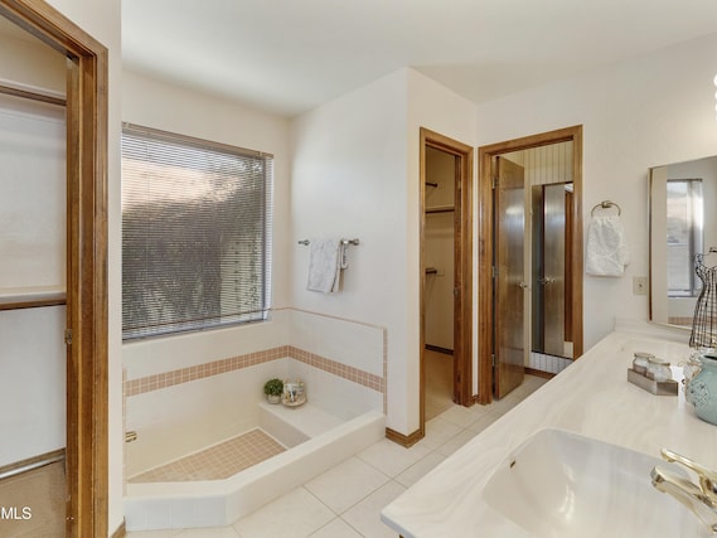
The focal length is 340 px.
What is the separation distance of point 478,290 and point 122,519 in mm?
2540

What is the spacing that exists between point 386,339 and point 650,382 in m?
1.37

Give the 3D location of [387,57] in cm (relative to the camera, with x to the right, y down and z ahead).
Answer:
(17, -127, 203)

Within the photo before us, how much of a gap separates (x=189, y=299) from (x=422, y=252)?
1734mm

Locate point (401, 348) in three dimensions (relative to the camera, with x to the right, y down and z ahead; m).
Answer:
(0.27, 0.52, 2.21)

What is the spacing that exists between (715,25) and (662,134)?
1.69 ft

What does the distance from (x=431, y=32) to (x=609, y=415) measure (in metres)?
1.90

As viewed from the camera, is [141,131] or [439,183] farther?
[439,183]

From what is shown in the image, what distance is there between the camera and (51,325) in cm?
163

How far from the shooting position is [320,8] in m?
1.61

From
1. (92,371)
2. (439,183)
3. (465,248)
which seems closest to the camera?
(92,371)

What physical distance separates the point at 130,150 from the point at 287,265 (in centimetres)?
146

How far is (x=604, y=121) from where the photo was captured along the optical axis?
2177 millimetres

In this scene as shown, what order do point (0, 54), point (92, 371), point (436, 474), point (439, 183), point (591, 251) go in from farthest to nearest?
point (439, 183) > point (591, 251) > point (0, 54) > point (92, 371) > point (436, 474)

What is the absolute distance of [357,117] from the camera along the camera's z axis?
8.05 ft

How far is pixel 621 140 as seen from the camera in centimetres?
212

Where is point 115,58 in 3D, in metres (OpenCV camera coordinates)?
(-1.00, -0.86, 1.33)

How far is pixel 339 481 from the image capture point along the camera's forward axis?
184 centimetres

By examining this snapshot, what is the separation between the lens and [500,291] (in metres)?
2.80

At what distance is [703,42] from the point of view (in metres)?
1.87

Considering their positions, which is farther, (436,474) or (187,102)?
(187,102)

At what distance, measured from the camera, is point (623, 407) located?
1.08 meters

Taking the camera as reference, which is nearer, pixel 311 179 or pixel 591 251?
pixel 591 251
